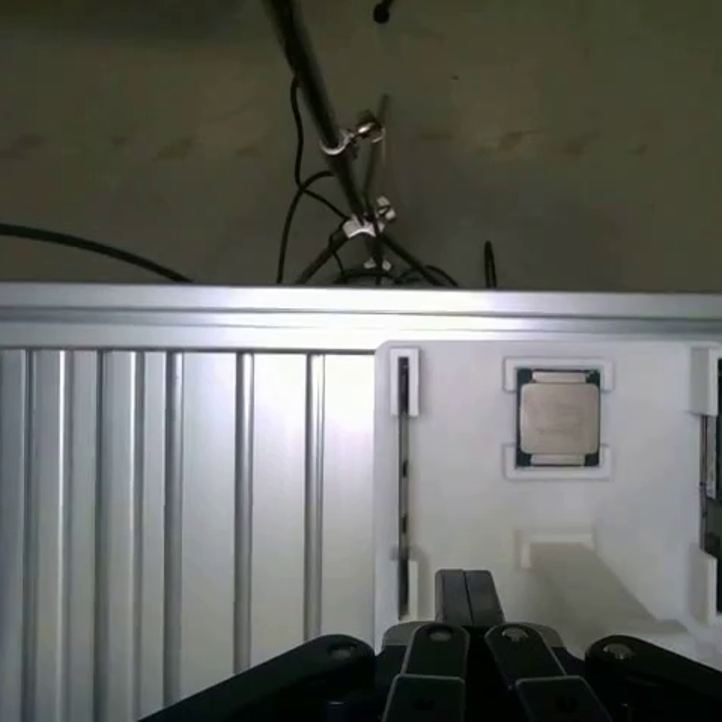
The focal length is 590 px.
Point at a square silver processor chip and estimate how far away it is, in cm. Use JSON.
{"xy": [558, 432], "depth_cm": 31.2}
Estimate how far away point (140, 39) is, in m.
1.186
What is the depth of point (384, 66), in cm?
119.9
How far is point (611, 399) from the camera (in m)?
0.326
